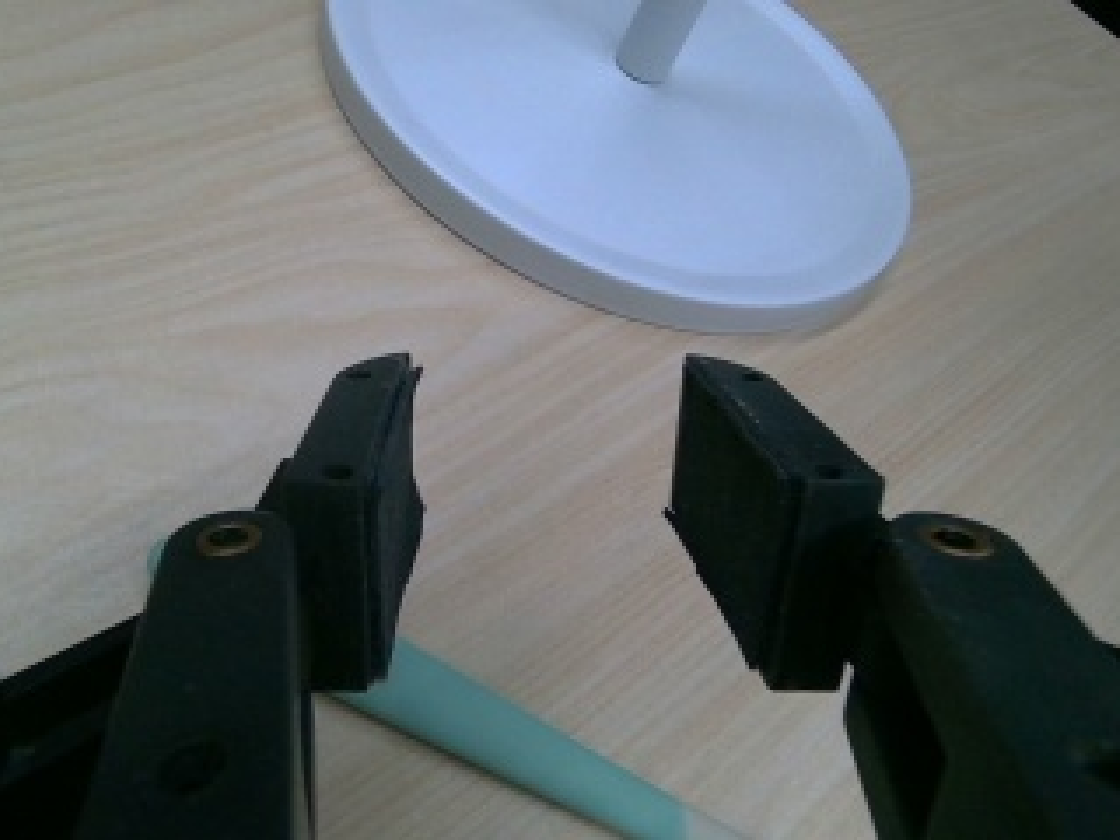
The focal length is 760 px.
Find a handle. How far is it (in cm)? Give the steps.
Position in the image: (509, 743)
Endpoints: (529, 789), (559, 730)
Apparent size = sqrt((559 - 529)^2 + (789 - 730)^2) = 66 px
Actual size: about 1.1 cm
Distance from the camera = focal length * actual size / apparent size = 760 * 1.1 / 66 = 12.7 cm
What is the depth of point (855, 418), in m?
0.21
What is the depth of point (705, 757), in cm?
15.0
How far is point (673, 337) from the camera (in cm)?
21.0
